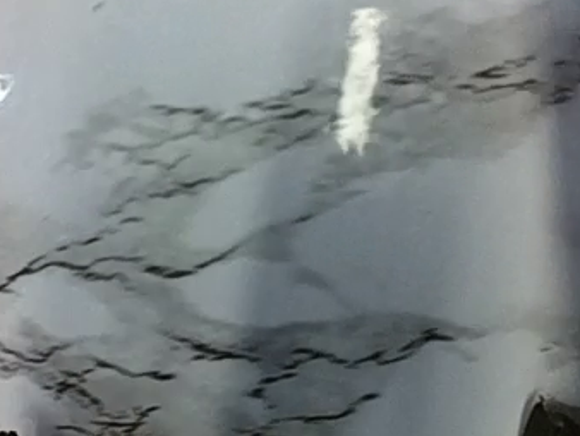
How far does point (79, 287) lie from the point of view of this shot in cm?
Answer: ~10.9 cm
If I'm looking through this camera, how far away is point (0, 78) in cm?
Answer: ~11.0 cm
Length of the straight line joining point (18, 278) and point (79, 287) in cm?
Answer: ~1.4 cm
What's the distance from my viewpoint to point (410, 361) in cm?
Answer: ~10.3 cm
Point (380, 170) is how far from the camera in cm?
Answer: ~10.3 cm
Depth estimate for point (424, 55), please. Give it in cm.
Answer: ~10.2 cm
In this picture, how far from the camera is point (136, 210) in cm?
Answer: ~10.8 cm
